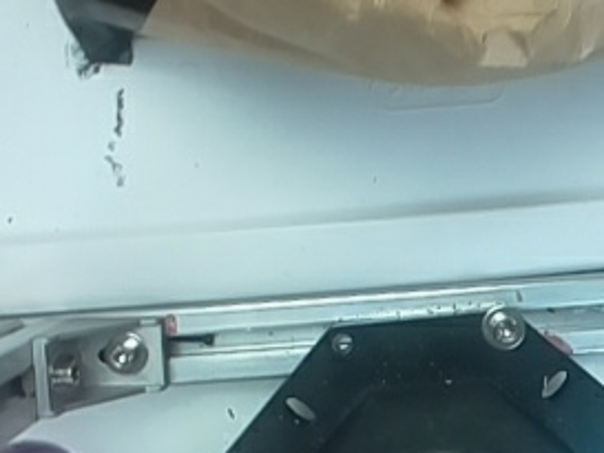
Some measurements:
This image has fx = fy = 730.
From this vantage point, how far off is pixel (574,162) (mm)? That's 275 mm.
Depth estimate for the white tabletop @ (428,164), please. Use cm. Estimated at 28.1 cm.
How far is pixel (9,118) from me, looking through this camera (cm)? About 30.0 cm from the camera.
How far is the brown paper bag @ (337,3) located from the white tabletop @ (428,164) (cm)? About 13.1 cm apart.
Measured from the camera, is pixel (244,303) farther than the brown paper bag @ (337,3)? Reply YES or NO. YES
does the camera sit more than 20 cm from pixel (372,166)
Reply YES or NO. YES
